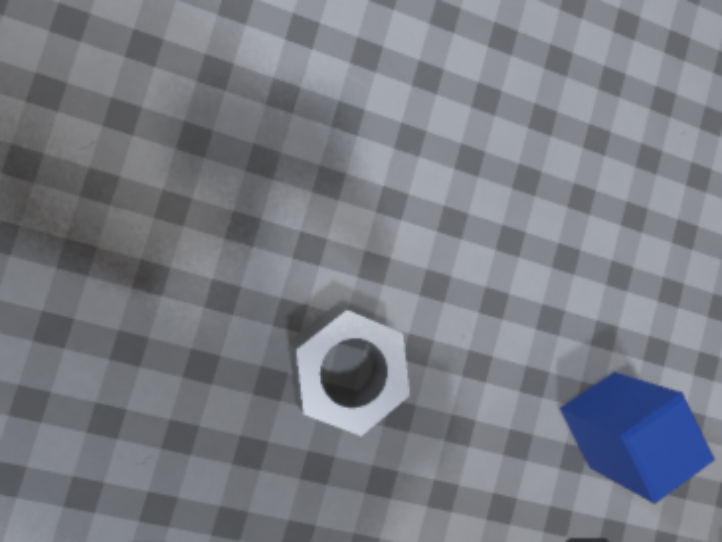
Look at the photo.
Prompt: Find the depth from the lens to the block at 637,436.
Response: It's roughly 20.6 centimeters from the lens.

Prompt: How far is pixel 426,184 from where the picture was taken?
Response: Around 22.7 centimeters.

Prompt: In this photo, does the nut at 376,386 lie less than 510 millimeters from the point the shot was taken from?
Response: Yes.

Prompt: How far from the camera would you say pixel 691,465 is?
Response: 21.1 centimeters, roughly.

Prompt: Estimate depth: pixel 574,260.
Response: 24.1 centimeters from the camera.

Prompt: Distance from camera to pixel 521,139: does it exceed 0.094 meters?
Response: Yes.

